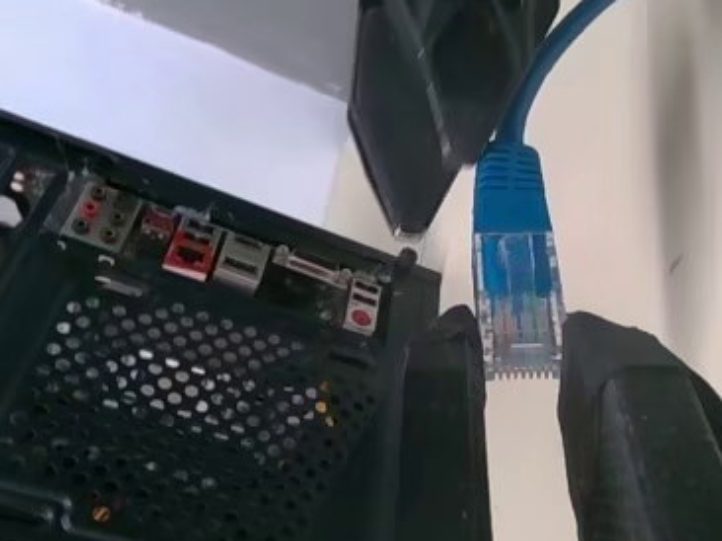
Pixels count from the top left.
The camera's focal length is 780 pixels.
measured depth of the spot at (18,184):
34.7 centimeters
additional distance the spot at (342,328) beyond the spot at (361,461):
28.8 centimeters
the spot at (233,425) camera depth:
30.8 centimeters
